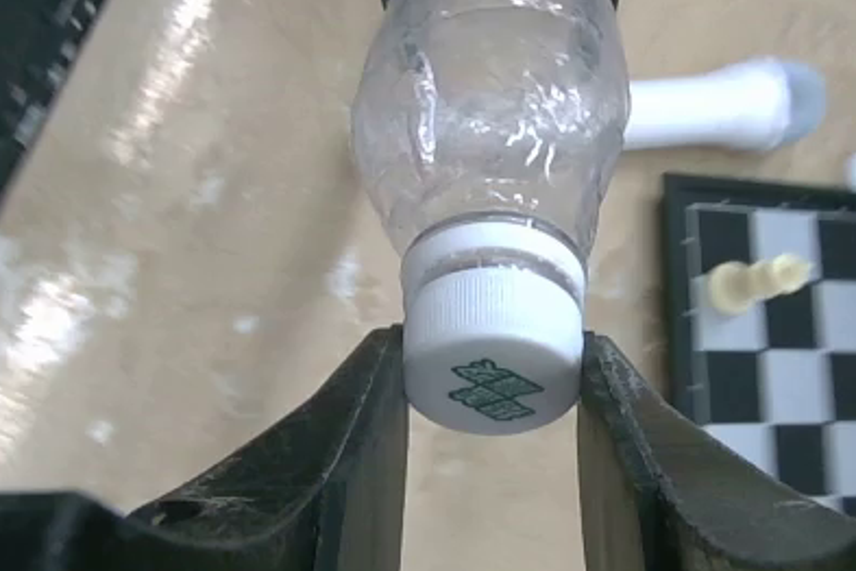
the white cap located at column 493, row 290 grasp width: 3 centimeters
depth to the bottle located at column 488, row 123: 16 centimeters
